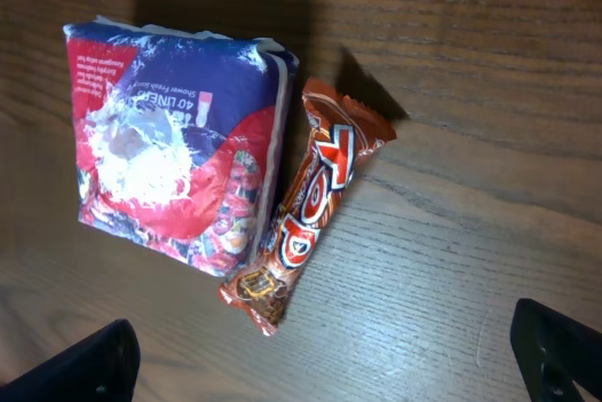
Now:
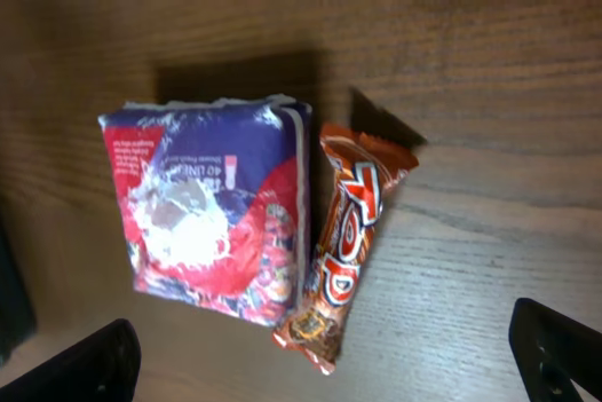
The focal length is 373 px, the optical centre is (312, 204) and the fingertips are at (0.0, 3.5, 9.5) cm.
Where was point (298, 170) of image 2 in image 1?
[274, 120]
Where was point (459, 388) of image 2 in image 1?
[392, 364]
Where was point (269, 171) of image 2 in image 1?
[244, 115]
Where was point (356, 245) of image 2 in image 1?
[320, 208]
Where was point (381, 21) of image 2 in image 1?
out of view
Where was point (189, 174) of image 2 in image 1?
[158, 104]
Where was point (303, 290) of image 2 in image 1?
[258, 247]
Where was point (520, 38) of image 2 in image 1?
[518, 27]
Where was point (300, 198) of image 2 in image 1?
[271, 151]
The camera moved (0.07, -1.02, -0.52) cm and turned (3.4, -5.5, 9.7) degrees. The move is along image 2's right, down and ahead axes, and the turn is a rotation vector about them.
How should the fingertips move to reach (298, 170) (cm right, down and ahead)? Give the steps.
Match in image 1: (274, 120)
Lens distortion: small
Without the rotation = (274, 120) rotated by (-3.4, 5.5, -9.7) degrees = (299, 148)
Parallax in y = 148 − 170 = -22 px
Pixels from centre = 148 − 204 = -56 px
Depth = (focal length × move down − pixels from centre × move ahead) / parallax = (373 × (-1.02) − (-56) × (-0.52)) / (-22) = (-380.46 − 29.12) / (-22) = -409.58 / (-22) = 18.6 cm
Right of the camera = (x − centre x) × depth / focal length = (298 − 312) × 18.6 / 373 = -0.7 cm
Down from the camera = (y − centre y) × depth / focal length = (170 − 204) × 18.6 / 373 = -1.7 cm
Offset = (right, down, depth) − fingertips = (-0.7, -1.7, 18.6) − (0.0, 3.5, 9.5) = (-0.7, -5.2, 9.1) cm
Would closing now pinch that exact spot? no
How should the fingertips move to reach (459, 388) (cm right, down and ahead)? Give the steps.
Match in image 1: (392, 364)
Lens distortion: small
Without the rotation = (392, 364) rotated by (-3.4, 5.5, -9.7) degrees = (463, 376)
Parallax in y = 376 − 388 = -12 px
Pixels from centre = 376 − 204 = 172 px
Depth = (focal length × move down − pixels from centre × move ahead) / parallax = (373 × (-1.02) − 172 × (-0.52)) / (-12) = (-380.46 − (-89.44)) / (-12) = -291.02 / (-12) = 24.3 cm
Right of the camera ≈ 9.6 cm
Down from the camera ≈ 12.1 cm
Offset = (right, down, depth) − fingertips = (9.6, 12.1, 24.3) − (0.0, 3.5, 9.5) = (9.6, 8.6, 14.8) cm
Would closing now pinch that exact spot? no
